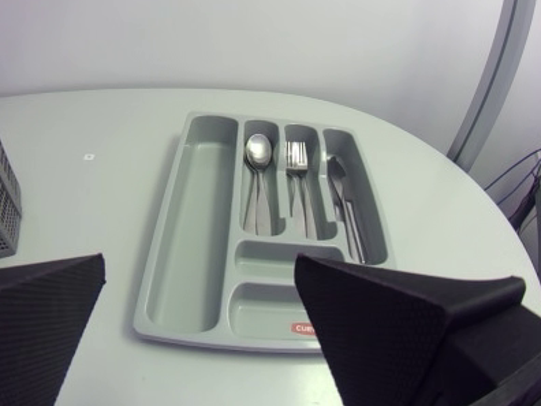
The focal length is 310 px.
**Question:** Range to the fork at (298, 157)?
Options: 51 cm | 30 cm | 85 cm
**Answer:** 51 cm

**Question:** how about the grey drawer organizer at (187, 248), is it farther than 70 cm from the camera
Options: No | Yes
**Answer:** No

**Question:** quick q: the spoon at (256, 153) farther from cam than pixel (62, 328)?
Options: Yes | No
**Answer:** Yes

